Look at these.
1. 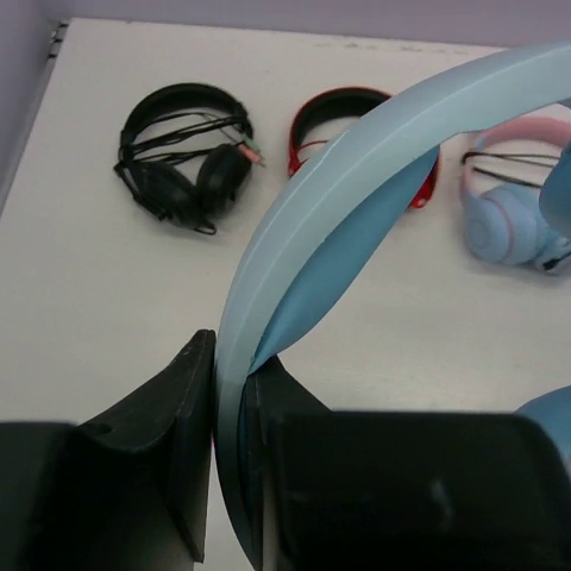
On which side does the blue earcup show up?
right
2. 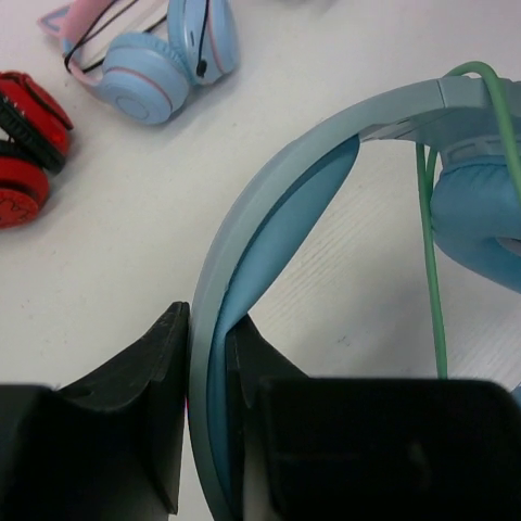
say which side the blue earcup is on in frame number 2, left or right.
left
